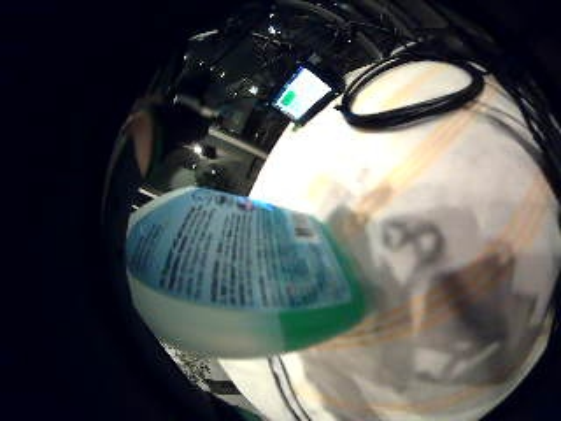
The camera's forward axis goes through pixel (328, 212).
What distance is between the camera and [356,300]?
0.253ft

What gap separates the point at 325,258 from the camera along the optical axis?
0.318 feet

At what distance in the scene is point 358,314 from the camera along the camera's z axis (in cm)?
7.0

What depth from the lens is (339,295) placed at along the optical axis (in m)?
0.074
